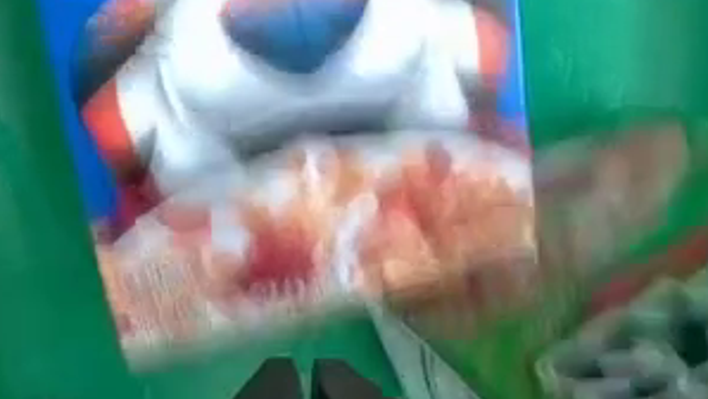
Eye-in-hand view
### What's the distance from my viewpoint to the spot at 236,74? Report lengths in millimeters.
113 mm or so.

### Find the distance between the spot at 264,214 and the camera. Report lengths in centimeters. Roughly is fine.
Roughly 12 cm from the viewpoint.

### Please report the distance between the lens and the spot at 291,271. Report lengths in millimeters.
Estimated at 119 mm.

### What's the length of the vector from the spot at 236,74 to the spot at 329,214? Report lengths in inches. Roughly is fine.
I get 1 in.

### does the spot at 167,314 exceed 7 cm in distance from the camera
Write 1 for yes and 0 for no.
1

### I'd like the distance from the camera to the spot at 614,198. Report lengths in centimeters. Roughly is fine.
The spot at 614,198 sits about 14 cm away.

